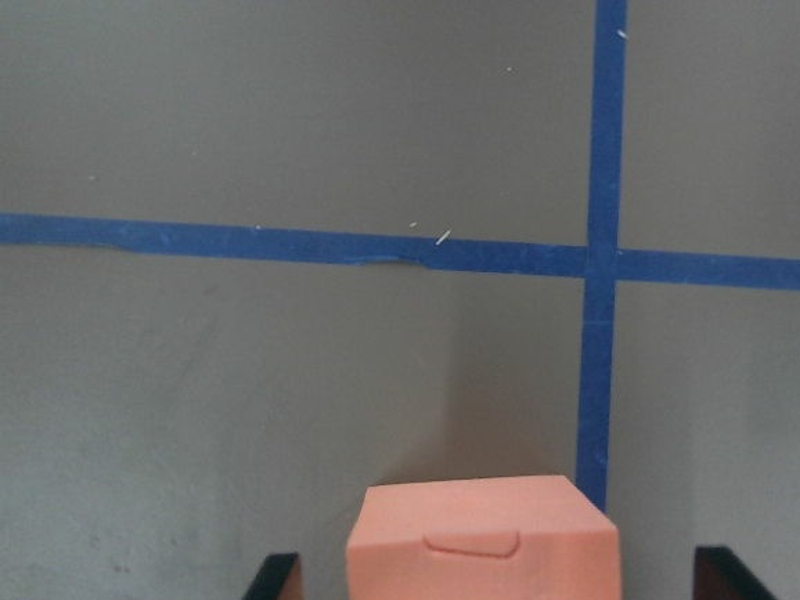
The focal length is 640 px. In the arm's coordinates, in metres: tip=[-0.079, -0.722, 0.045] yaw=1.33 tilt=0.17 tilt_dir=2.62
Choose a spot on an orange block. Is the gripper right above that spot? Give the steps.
Orange block: pixel (496, 570)
Spot straight below the gripper: (493, 564)
Error right in the image ≈ -0.002 m
Error up in the image ≈ 0.005 m
Image right, in the arm's axes = (cos(yaw), sin(yaw)) = (cos(1.33), sin(1.33)) = (0.238, 0.971)
Image up, in the arm's axes = (-sin(yaw), cos(yaw)) = (-0.971, 0.238)
Move = error right · image right + error up · image up = -0.002 · (0.238, 0.971) + 0.005 · (-0.971, 0.238) = (-0.005, -0.001) m
New position = tip + move = (-0.079, -0.722) + (-0.005, -0.001) = (-0.084, -0.723) m
Distance to move = √((-0.005)² + (-0.001)²) = 0.005 m
Lined up (within 0.02 m)? 0.005 < 0.02, so yes
